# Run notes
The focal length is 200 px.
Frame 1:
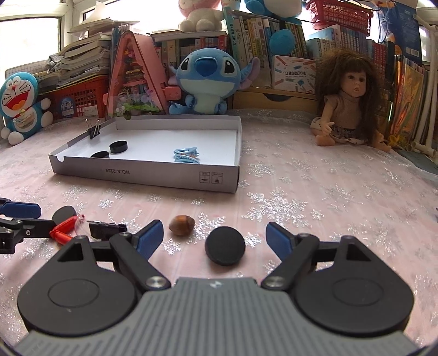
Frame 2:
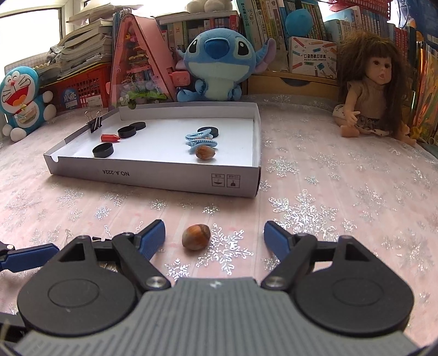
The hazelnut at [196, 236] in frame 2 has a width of 2.1 cm.
